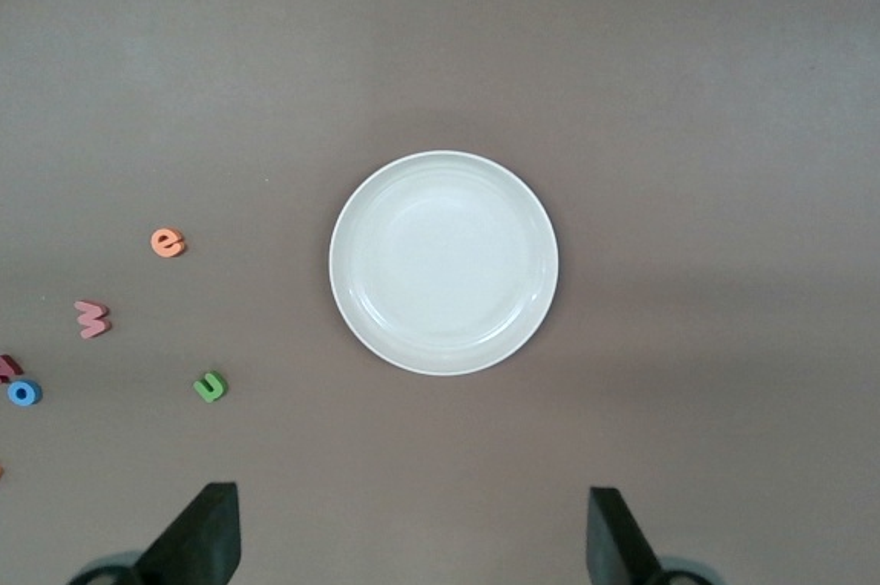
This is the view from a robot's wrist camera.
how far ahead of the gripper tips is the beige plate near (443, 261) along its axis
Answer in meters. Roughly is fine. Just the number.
0.38
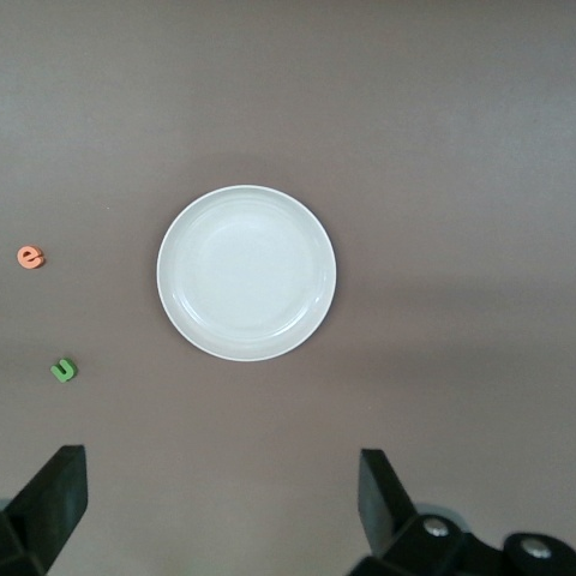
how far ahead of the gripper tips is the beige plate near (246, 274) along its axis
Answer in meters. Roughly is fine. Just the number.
0.38
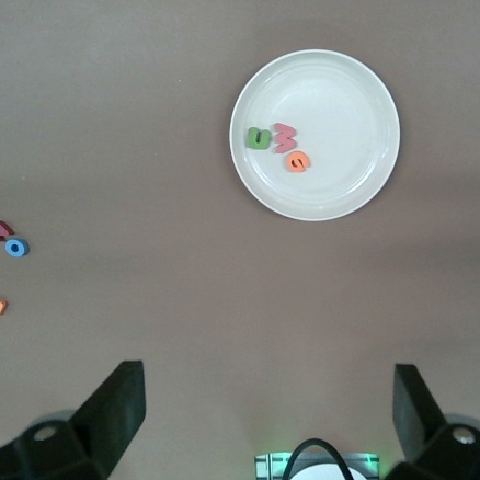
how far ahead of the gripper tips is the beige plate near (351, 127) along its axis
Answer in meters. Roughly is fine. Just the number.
0.36
